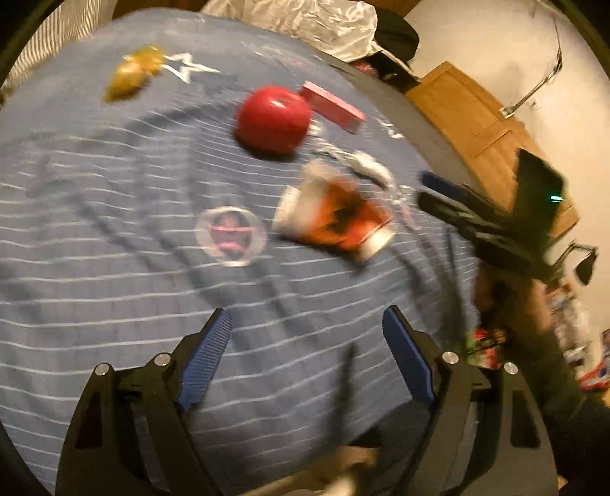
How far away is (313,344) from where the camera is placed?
0.447 ft

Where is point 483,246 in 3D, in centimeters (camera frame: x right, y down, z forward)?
(14.5, -0.7, 15.3)

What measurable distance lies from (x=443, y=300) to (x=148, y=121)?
37.3cm

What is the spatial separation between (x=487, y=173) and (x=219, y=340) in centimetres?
157.5

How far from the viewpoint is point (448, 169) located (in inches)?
29.62

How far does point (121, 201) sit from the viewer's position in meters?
0.110

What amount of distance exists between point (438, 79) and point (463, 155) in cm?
67.9

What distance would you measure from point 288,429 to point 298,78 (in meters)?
0.598

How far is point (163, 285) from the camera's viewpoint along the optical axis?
10.5 cm

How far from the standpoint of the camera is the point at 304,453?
98 mm

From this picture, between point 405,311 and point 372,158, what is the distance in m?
0.276

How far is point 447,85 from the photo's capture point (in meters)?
1.143

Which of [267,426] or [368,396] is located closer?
[267,426]

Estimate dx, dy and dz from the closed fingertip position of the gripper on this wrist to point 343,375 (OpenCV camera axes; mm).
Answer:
(24, 42, 5)

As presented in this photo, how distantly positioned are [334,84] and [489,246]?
2.063 feet

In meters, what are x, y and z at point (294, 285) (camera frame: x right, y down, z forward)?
(-0.008, 0.019, 0.151)

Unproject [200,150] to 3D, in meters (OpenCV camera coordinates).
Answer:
(-0.088, -0.087, 0.166)

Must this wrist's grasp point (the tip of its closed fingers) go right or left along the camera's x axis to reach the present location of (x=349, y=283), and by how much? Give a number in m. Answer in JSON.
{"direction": "right", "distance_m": 0.034}

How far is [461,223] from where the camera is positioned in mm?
168

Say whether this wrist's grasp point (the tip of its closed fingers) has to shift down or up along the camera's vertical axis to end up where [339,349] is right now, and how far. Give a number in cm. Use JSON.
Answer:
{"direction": "down", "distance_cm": 2.6}

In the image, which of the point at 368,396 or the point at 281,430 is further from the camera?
the point at 368,396

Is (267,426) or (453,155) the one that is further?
(453,155)

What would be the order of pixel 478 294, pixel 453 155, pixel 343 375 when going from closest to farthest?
pixel 343 375, pixel 478 294, pixel 453 155

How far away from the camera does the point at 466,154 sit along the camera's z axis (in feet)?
3.780

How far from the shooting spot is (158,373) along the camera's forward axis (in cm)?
6.0

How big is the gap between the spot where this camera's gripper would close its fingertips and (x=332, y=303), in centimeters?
3.4

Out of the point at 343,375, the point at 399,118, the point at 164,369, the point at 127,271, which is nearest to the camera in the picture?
the point at 164,369
